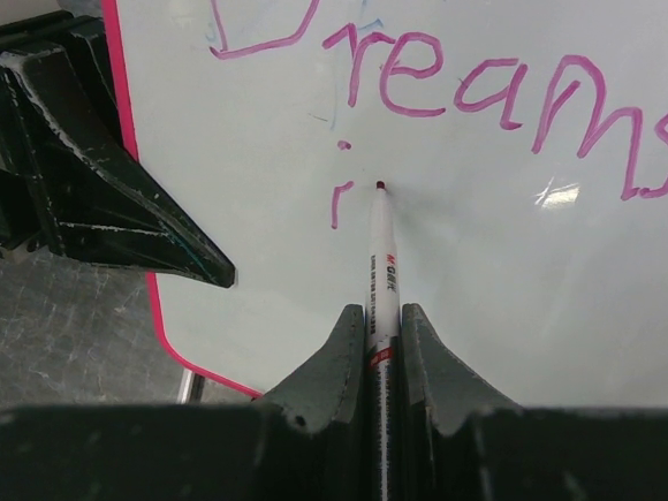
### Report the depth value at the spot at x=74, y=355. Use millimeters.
353 millimeters

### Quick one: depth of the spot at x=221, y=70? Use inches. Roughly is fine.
7 inches

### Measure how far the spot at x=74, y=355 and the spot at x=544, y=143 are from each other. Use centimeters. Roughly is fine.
33 centimeters

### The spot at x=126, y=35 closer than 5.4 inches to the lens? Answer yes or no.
no

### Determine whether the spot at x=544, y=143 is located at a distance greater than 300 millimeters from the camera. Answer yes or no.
no

